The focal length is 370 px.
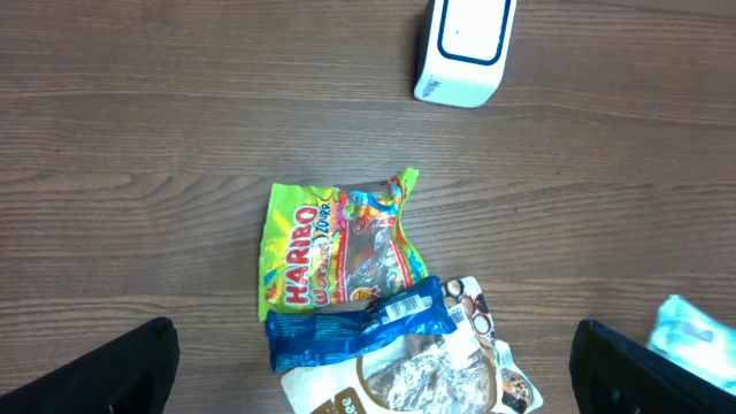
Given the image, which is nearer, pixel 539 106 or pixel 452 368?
pixel 452 368

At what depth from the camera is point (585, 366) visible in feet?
0.286

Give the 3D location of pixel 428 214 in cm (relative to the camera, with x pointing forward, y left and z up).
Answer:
(43.2, -6.8, -0.8)

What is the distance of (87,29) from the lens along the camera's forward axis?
394mm

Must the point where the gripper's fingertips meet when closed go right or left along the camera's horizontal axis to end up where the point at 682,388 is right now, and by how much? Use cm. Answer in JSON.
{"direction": "right", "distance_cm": 5.4}

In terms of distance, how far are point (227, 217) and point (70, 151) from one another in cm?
16.8

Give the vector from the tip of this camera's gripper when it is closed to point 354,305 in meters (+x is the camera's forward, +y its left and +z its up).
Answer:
(0.306, 0.014, -0.071)

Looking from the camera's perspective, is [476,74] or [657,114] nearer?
[476,74]

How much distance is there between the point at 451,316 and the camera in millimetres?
391

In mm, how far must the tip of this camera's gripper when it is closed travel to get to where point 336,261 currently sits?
286

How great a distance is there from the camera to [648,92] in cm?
51.2

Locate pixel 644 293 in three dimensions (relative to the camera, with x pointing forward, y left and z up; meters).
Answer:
(0.468, -0.348, -0.109)

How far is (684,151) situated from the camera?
1.670ft

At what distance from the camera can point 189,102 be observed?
1.318 ft

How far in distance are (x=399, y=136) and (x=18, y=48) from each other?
0.406 meters

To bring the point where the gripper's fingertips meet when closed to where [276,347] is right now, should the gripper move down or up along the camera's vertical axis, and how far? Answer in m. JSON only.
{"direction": "down", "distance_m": 0.102}

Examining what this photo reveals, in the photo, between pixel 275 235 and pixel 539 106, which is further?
pixel 539 106

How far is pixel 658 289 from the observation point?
0.472 m

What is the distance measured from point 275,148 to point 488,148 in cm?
25.3

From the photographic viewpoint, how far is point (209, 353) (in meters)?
0.372

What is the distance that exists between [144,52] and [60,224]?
0.198 meters

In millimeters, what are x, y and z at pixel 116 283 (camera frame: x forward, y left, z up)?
(365, 249, -75)

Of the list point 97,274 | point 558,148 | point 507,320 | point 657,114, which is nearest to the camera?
point 97,274

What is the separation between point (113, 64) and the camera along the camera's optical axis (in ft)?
1.290

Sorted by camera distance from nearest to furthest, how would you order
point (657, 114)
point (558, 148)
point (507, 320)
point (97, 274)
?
point (97, 274) < point (507, 320) < point (558, 148) < point (657, 114)

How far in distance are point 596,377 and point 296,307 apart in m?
0.325

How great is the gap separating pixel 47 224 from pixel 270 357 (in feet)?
0.832
